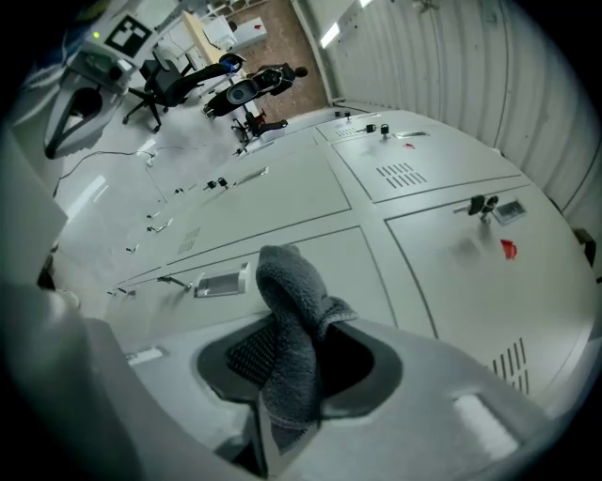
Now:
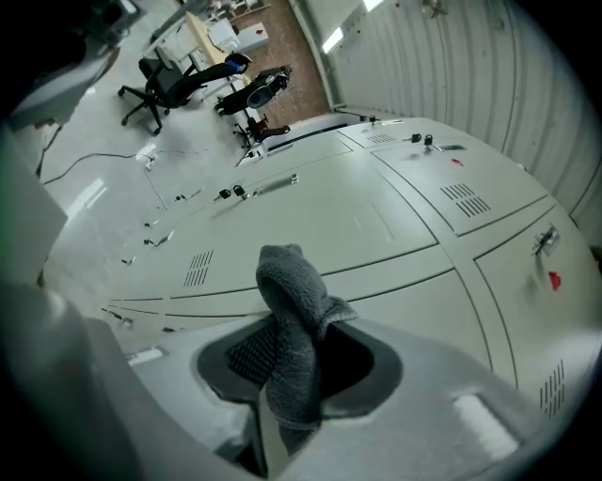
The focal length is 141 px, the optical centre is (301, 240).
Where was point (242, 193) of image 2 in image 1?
[225, 184]
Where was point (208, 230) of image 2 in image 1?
[198, 214]
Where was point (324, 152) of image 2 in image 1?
[295, 147]
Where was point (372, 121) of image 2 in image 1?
[348, 116]
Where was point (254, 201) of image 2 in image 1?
[233, 190]
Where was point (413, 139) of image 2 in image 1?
[368, 129]
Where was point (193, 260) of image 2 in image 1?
[185, 237]
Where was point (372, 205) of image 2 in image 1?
[310, 186]
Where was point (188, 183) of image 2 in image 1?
[186, 177]
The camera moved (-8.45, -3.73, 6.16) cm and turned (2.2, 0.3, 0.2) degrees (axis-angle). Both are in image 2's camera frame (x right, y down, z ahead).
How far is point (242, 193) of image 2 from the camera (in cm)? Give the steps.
Same point in image 1: (225, 184)
Lens distortion: too large to triangulate
Estimated depth ≈ 30.9 cm
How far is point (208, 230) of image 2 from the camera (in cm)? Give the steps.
Same point in image 1: (198, 214)
Lens distortion: too large to triangulate
Estimated depth ≈ 28.9 cm
